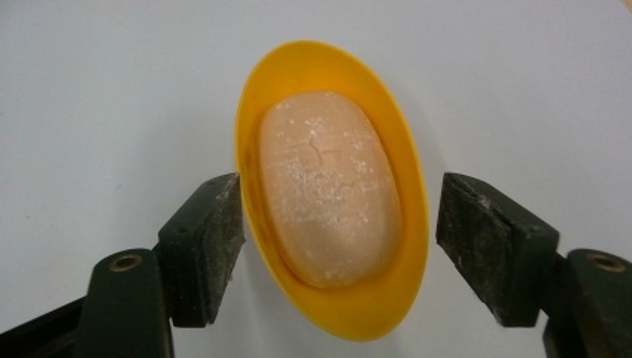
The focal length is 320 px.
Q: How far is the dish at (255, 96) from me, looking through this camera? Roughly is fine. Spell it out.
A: six inches
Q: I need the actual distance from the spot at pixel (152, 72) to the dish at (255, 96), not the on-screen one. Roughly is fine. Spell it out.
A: five inches
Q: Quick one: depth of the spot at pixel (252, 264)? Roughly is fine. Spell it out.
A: seven inches
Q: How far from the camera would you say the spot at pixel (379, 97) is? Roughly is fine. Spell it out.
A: five inches
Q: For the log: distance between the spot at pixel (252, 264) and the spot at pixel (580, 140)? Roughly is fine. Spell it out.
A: eight inches
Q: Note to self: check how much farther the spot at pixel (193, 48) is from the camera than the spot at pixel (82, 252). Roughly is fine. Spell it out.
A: two inches
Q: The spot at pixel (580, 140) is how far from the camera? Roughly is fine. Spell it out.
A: seven inches
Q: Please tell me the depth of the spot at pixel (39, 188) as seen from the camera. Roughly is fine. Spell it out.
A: seven inches
